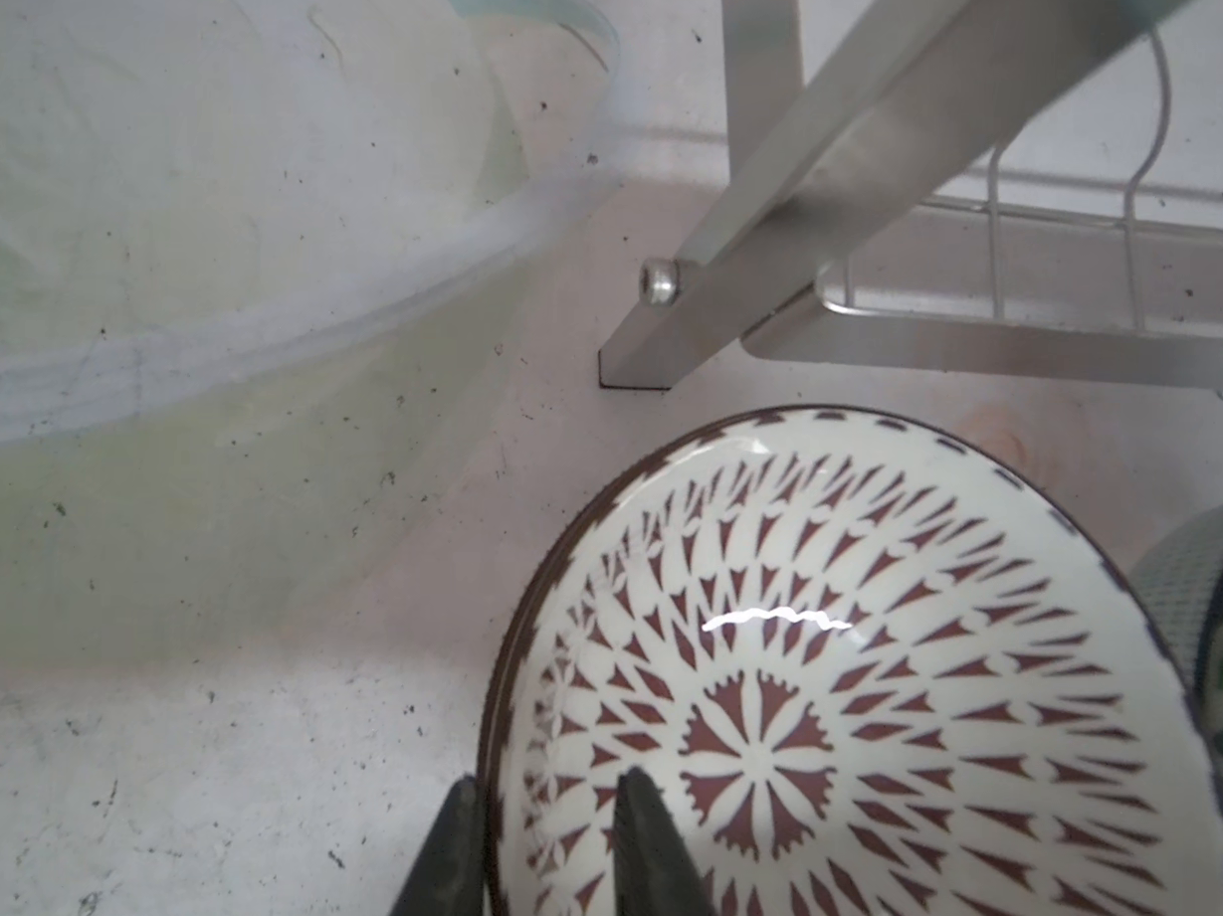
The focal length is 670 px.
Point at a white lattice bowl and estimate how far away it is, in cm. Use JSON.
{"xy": [821, 622], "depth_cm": 12.9}
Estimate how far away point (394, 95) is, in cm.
18.0
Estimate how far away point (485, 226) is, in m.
0.18
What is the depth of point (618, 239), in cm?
18.5
